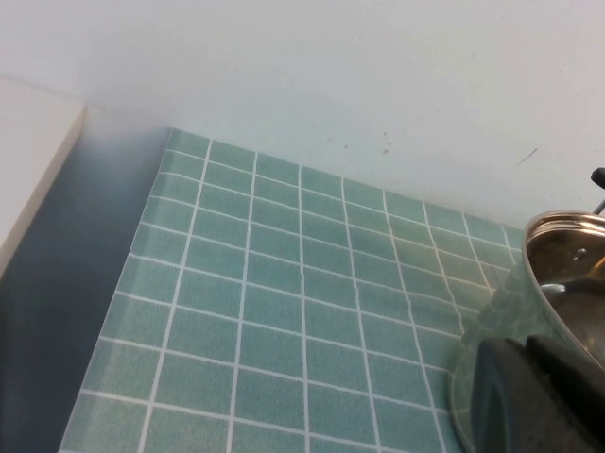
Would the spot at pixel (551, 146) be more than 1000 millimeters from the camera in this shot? no
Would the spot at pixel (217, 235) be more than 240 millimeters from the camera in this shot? yes
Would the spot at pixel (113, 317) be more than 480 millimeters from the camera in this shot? no
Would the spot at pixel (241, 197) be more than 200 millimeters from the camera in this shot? yes
